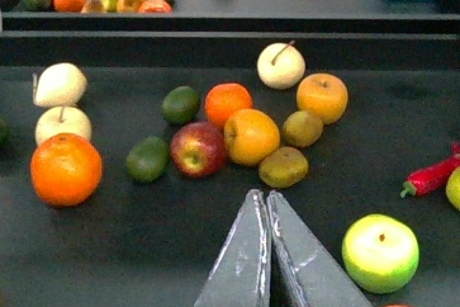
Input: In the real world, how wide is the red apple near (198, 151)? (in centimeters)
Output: ~7.6 centimeters
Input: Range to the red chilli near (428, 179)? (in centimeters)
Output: ~69.8 centimeters
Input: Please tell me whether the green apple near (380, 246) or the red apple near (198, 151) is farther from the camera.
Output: the red apple
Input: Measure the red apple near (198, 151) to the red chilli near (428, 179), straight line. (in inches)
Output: ~12.7 inches
